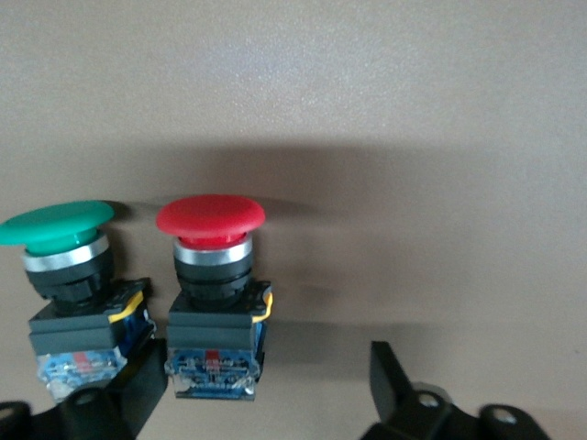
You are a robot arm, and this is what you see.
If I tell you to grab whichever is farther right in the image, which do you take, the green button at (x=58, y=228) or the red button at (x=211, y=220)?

the red button

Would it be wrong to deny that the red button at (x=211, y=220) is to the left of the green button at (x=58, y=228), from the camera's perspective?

no

